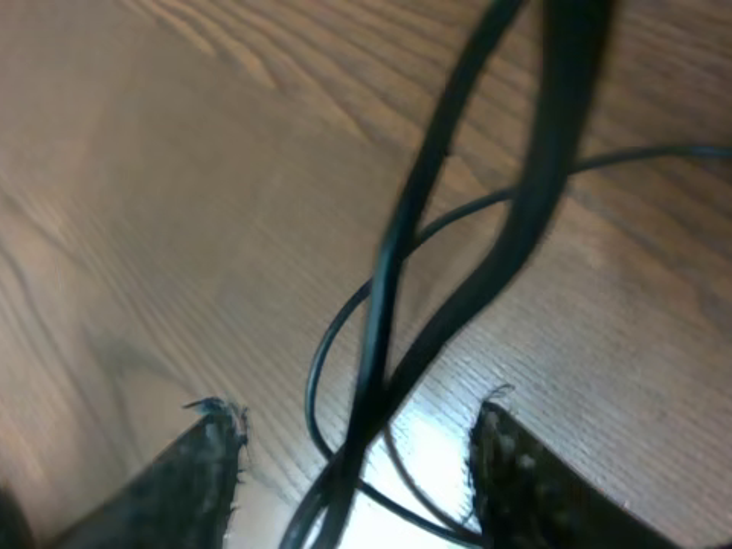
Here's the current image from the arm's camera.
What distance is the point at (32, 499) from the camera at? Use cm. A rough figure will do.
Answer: 37 cm.
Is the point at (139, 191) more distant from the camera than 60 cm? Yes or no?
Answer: No.
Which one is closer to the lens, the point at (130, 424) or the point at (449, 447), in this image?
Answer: The point at (449, 447).
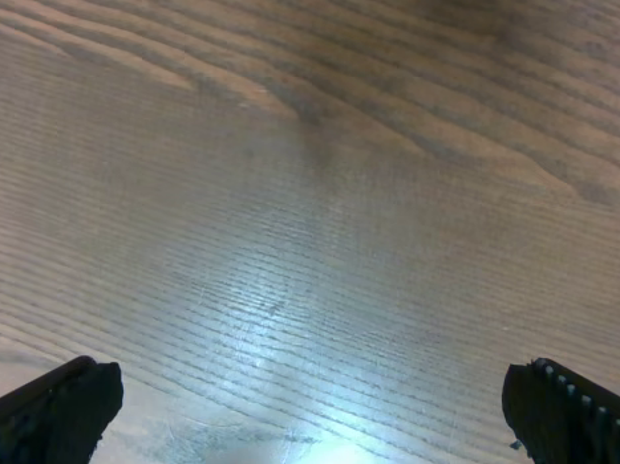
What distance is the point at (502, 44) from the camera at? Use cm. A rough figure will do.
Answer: 23 cm.
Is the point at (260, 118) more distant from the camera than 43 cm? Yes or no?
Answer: No.
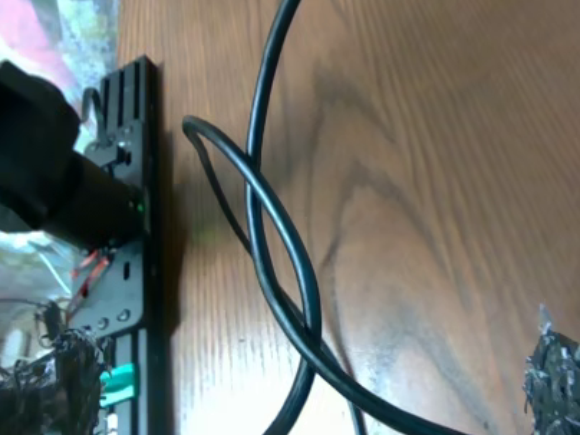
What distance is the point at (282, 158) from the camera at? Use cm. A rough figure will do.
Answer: 37 cm.
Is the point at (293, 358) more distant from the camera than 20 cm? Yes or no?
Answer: Yes.
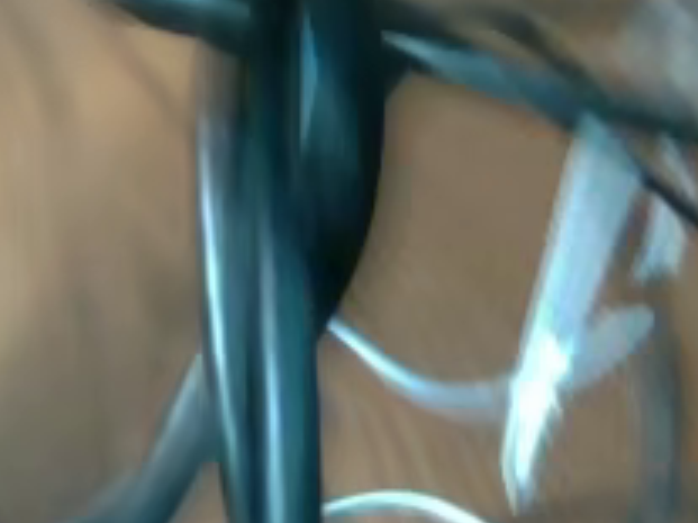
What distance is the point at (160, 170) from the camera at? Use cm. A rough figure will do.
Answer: 47 cm.
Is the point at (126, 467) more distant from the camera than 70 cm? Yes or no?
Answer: No.
